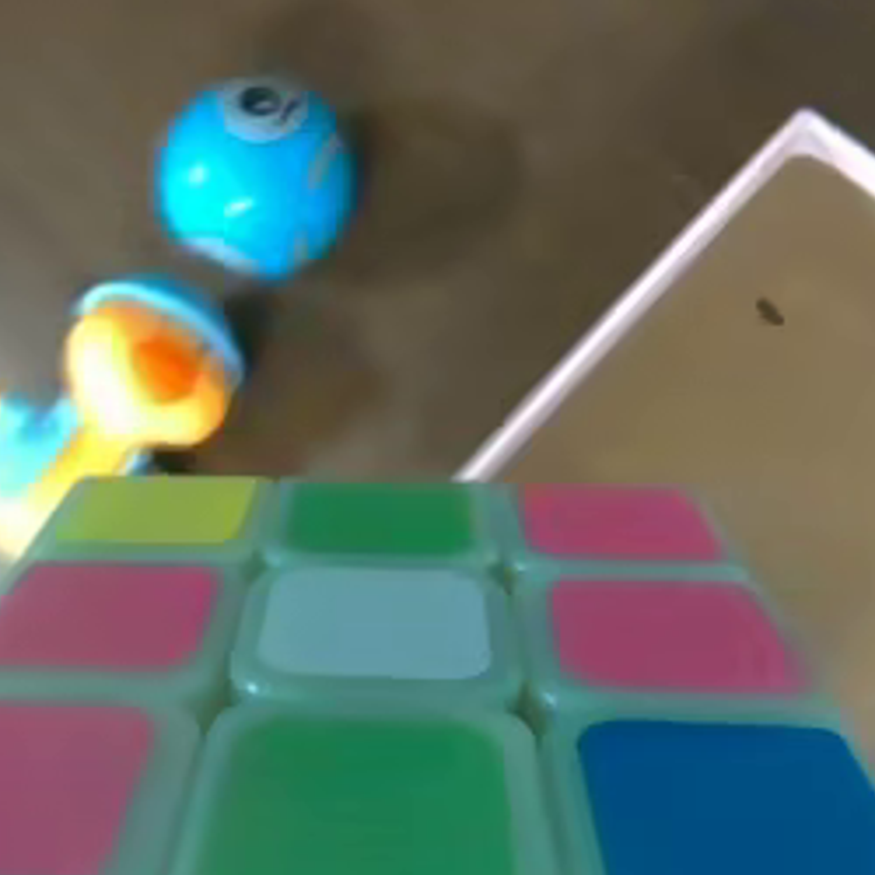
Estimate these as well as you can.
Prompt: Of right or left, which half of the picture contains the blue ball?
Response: left

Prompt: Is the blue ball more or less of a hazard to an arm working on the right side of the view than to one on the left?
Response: less

